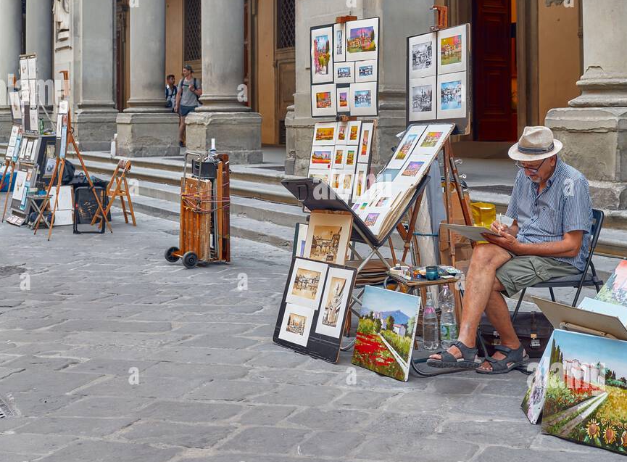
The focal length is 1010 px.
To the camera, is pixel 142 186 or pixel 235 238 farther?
pixel 142 186

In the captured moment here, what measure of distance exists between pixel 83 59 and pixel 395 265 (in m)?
14.6

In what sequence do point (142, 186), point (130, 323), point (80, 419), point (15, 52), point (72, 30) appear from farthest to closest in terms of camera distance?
point (15, 52) > point (72, 30) > point (142, 186) > point (130, 323) > point (80, 419)

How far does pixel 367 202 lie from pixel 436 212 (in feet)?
1.35

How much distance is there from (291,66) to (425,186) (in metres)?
16.2

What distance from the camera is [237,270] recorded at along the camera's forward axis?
825 centimetres

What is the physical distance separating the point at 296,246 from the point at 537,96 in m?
10.2

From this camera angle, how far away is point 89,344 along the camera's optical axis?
564 centimetres

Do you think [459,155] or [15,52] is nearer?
[459,155]

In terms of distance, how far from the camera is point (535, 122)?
15.0 m

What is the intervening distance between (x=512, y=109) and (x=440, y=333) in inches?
479

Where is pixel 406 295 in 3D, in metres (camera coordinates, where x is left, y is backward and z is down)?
(-0.44, -4.74, 0.30)

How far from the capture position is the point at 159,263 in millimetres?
8701

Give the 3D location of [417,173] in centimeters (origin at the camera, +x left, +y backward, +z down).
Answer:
(-56, -539, -31)

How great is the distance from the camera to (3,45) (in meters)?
25.6

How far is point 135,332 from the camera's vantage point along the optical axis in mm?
5921

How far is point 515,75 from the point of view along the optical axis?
55.8ft

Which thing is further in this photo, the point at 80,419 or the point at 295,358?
the point at 295,358

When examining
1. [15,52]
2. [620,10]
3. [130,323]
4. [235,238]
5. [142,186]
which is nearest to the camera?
[130,323]

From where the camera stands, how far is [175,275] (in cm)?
807

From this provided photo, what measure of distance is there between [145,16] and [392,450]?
1408 centimetres

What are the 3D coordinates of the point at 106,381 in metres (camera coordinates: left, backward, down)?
(0.98, -4.84, 0.71)

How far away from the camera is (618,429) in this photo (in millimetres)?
3658
